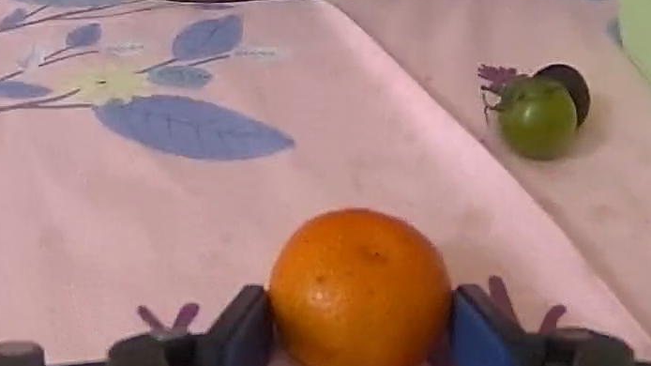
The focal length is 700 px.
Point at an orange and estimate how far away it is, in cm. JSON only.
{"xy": [361, 288], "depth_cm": 13.8}
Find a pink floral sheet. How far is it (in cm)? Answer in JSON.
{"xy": [64, 165], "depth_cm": 21.0}
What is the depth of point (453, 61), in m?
0.302
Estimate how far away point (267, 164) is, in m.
0.224
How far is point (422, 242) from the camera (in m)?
0.150
